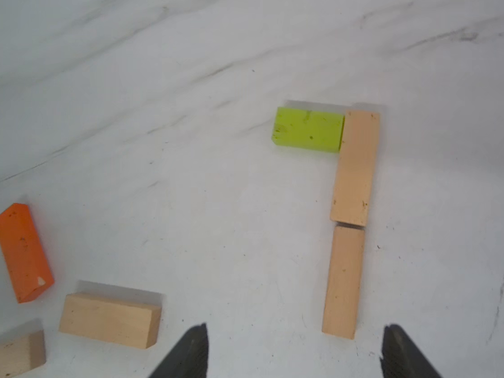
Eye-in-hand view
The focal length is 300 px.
How far ahead of the fingertips, along the gripper's axis, is the lime green block located at 309,129? [centimetres] I'd say 18.2 centimetres.
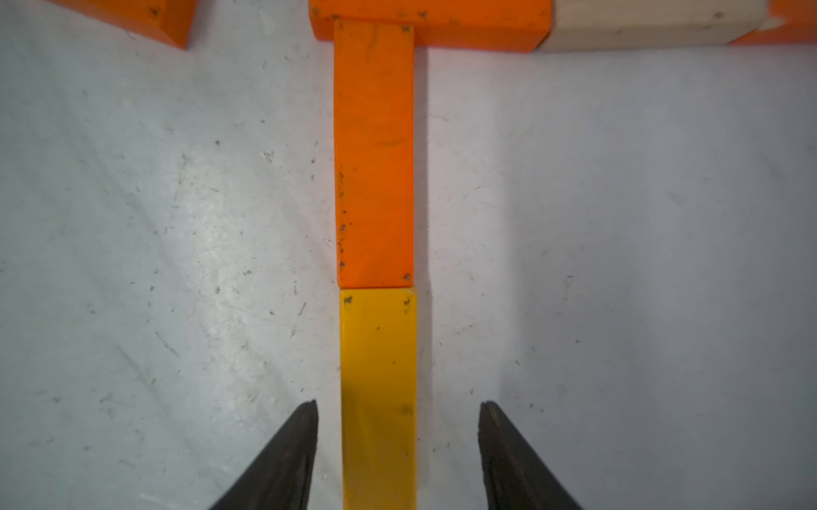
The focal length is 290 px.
How far ahead of the fingertips, along the gripper's axis, is the orange bar located at 375,150? [centimetres] I'd say 4.5 centimetres.
